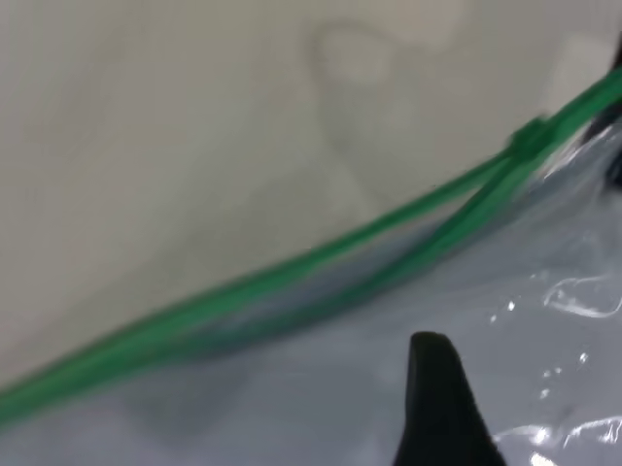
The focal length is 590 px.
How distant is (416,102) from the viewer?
330mm

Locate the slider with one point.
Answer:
(530,136)

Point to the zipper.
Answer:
(285, 272)

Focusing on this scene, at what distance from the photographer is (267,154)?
30.6 cm

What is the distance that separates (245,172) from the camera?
30.1 centimetres

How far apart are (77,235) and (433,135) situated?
7.44 inches

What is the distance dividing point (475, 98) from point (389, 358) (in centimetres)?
15.6

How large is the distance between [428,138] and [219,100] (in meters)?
0.11

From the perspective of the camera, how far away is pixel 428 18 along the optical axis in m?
0.35

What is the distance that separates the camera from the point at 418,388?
0.10m

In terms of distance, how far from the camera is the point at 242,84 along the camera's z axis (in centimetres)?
31.6

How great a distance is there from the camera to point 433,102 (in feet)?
1.09

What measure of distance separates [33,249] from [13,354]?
4.7 centimetres

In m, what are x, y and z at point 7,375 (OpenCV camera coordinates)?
(-0.134, 0.059, 0.260)

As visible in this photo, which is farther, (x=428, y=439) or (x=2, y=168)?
(x=2, y=168)

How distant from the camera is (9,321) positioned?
26.3 cm

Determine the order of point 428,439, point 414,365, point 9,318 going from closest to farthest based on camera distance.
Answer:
point 428,439
point 414,365
point 9,318

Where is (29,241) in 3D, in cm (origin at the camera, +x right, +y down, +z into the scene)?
(-13.1, 0.1, 27.3)

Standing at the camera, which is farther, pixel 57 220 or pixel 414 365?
pixel 57 220
